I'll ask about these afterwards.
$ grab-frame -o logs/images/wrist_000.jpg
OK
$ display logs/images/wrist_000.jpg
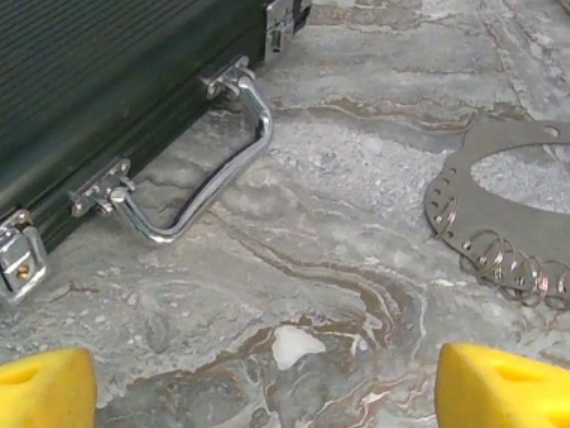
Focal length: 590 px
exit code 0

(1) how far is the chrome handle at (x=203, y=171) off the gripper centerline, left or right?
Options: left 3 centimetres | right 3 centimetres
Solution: left 3 centimetres
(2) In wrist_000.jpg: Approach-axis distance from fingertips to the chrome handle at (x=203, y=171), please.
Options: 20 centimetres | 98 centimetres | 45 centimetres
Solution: 20 centimetres
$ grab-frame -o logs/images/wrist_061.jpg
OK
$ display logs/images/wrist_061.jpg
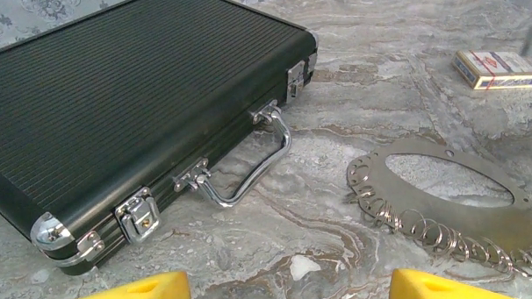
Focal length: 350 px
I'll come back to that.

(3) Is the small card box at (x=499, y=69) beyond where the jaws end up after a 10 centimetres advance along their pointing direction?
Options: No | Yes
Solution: Yes
